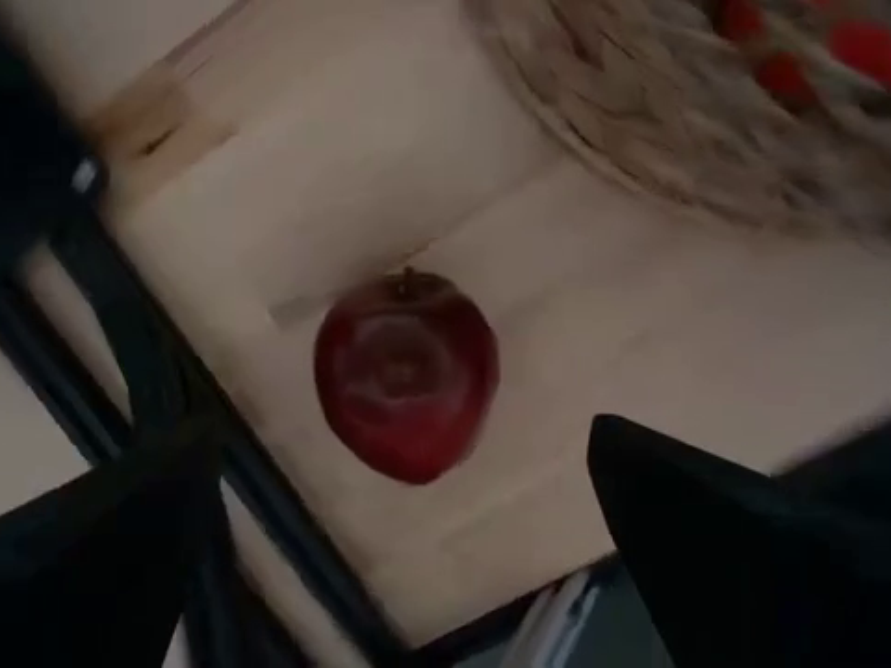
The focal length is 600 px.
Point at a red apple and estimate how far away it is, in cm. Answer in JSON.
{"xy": [405, 373], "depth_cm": 26.4}
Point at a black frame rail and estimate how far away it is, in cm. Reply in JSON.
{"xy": [301, 540], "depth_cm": 32.8}
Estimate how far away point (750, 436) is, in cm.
31.3
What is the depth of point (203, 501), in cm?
9.8
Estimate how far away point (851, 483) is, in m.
0.32
